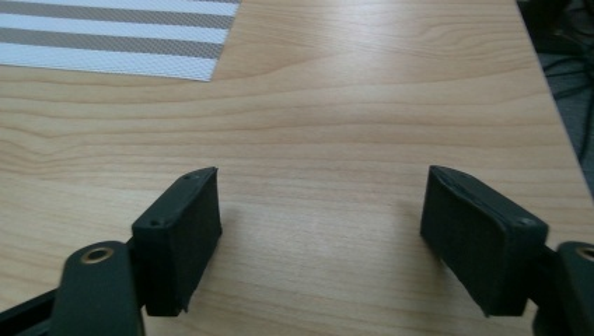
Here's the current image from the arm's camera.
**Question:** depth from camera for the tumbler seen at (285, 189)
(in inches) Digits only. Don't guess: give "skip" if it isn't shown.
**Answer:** skip

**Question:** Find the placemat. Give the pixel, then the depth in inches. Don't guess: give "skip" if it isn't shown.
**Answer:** (119, 38), 6.1 inches

